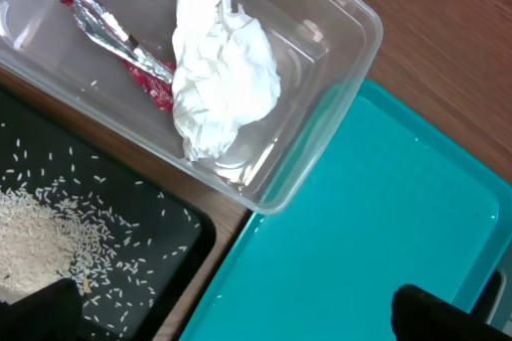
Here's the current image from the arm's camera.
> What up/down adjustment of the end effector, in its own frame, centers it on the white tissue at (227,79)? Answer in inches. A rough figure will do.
up: 1 inch
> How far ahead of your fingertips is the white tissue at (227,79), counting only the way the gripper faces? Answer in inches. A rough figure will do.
9 inches
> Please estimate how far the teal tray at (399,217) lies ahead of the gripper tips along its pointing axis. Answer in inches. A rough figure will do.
10 inches
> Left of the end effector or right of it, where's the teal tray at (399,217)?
right
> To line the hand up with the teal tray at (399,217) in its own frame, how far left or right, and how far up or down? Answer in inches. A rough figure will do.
right: 8 inches and down: 5 inches
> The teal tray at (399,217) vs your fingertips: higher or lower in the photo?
higher
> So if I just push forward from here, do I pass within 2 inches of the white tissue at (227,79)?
yes
